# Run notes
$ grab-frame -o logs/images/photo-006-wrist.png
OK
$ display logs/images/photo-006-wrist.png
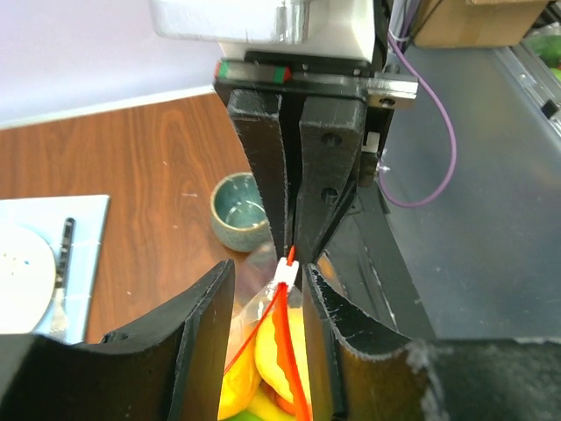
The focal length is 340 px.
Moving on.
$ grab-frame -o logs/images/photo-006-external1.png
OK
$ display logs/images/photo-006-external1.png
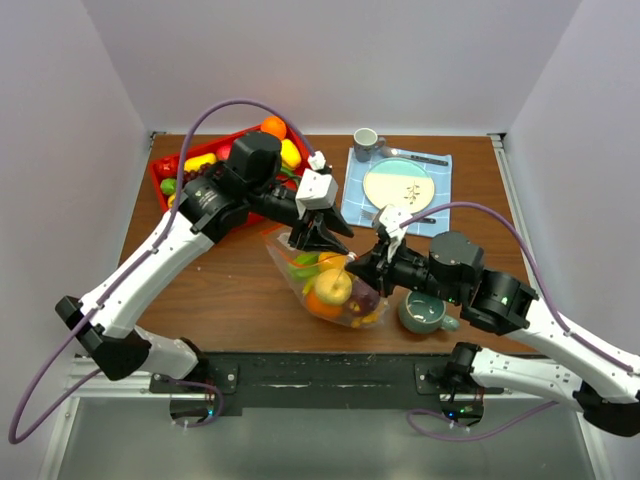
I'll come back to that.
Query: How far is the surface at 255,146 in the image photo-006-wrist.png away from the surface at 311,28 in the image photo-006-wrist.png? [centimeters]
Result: 5.1 cm
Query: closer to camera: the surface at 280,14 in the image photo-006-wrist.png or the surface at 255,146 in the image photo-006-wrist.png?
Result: The surface at 280,14 in the image photo-006-wrist.png
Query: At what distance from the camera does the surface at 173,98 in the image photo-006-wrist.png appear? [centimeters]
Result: 67.5 cm
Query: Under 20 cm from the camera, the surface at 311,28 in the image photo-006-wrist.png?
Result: Yes
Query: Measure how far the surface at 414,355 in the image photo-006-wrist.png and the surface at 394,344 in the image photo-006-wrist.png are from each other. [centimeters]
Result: 3.4 cm
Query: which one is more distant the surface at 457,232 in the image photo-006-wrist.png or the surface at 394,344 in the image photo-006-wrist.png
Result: The surface at 457,232 in the image photo-006-wrist.png
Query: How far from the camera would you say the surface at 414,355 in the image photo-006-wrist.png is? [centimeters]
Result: 3.3 cm
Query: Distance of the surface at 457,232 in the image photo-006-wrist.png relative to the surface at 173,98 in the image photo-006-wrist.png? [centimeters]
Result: 57.6 cm
